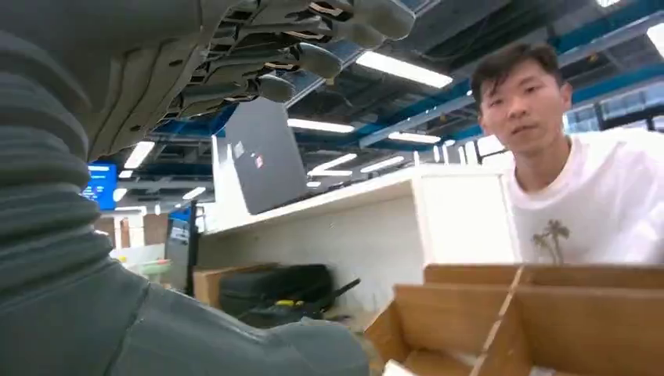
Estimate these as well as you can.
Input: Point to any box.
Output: x=548, y=314
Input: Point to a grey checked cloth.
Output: not in frame
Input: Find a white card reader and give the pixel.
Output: no white card reader visible
